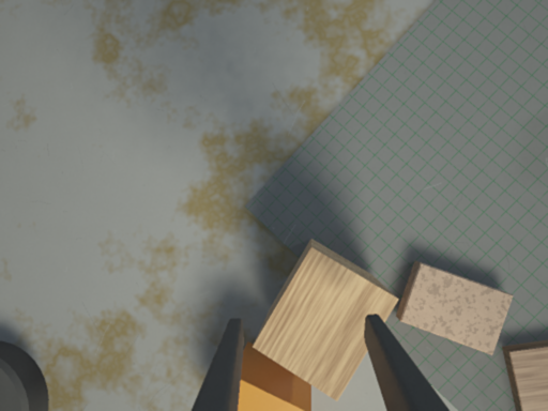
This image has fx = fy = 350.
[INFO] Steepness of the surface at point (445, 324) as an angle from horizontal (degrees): 0
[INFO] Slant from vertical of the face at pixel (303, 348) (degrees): 90
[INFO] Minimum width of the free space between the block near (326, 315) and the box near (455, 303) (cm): 2
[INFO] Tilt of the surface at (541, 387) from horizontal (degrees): 0
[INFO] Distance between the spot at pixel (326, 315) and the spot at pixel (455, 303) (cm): 10
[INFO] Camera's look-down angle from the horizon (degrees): 84
